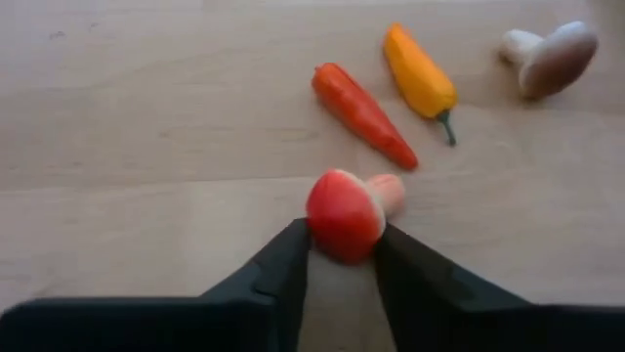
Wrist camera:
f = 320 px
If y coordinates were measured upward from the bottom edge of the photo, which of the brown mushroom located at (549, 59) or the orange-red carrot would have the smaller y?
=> The orange-red carrot.
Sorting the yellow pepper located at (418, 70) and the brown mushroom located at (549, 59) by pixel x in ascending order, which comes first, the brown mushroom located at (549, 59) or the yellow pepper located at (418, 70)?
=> The yellow pepper.
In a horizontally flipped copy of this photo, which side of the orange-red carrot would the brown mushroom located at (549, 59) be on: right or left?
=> Left.
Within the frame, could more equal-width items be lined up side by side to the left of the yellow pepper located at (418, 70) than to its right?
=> Yes.
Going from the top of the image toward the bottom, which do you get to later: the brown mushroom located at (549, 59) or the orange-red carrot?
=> The orange-red carrot.
